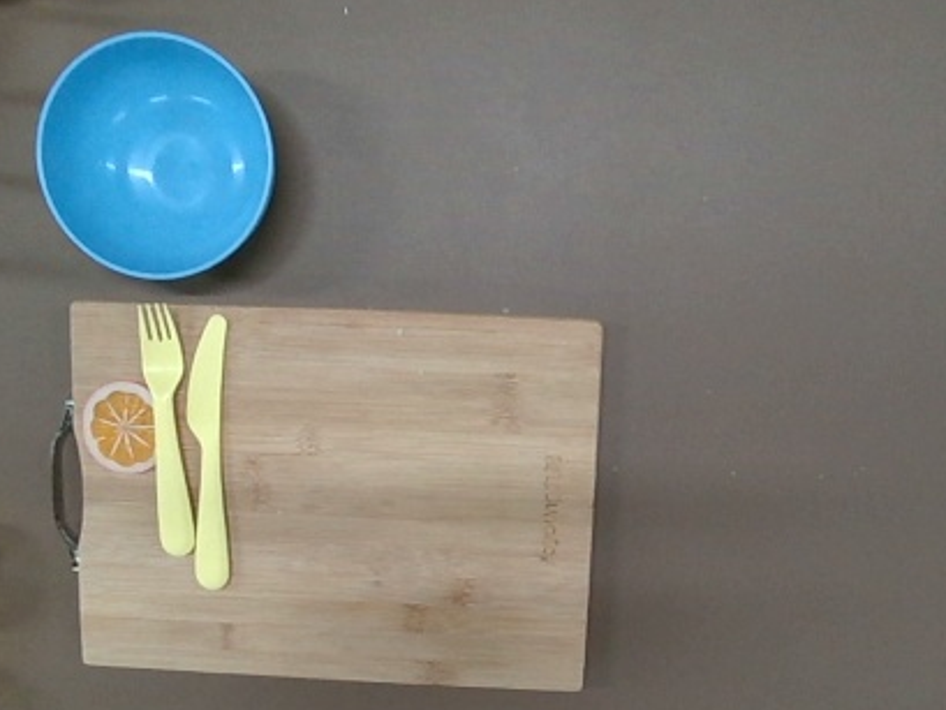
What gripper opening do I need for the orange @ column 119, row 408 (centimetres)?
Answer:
Probably around 4.4 cm.
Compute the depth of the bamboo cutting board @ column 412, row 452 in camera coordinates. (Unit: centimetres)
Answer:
Looks like 55.0 cm.
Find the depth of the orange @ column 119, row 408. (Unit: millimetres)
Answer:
The depth is 547 mm.
